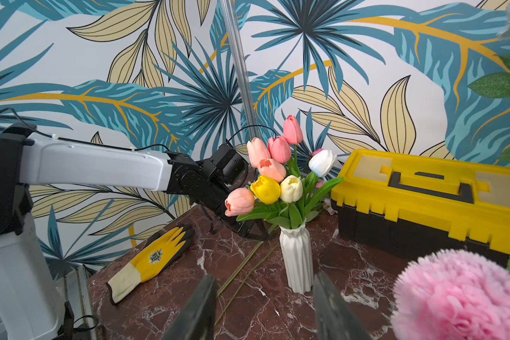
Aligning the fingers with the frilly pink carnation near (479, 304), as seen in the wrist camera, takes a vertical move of 23 mm down.
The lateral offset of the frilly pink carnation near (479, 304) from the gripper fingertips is 111 mm right.
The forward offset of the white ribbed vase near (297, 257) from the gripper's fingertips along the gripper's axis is 234 mm.
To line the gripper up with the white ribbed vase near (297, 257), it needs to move 63 mm right.
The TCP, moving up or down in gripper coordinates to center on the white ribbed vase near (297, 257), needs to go 255 mm down.
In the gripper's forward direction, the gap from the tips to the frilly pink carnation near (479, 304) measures 7 mm.
